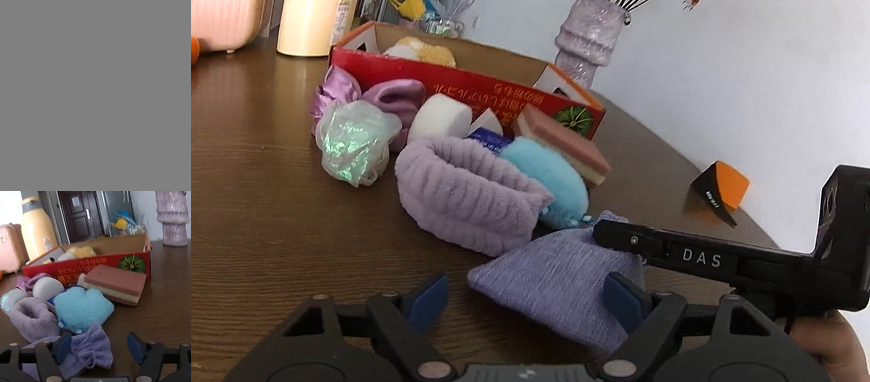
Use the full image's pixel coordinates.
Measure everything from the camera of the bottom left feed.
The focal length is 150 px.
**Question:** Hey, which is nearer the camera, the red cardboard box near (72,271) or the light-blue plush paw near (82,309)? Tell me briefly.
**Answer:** The light-blue plush paw is closer to the camera.

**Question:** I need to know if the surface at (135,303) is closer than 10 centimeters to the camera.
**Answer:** Nope

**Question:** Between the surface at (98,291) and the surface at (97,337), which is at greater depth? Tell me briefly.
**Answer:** The surface at (98,291), I'd say.

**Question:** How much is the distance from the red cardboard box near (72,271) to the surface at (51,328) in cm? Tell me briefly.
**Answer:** Straight line: 17.3 centimeters.

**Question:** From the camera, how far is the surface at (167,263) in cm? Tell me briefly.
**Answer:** The camera is 37.9 centimeters from the surface at (167,263).

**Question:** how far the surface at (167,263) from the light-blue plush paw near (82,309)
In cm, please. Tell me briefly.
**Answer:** That's roughly 29.1 centimeters.

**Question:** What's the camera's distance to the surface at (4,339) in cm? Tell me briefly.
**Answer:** I'd say 23.4 centimeters.

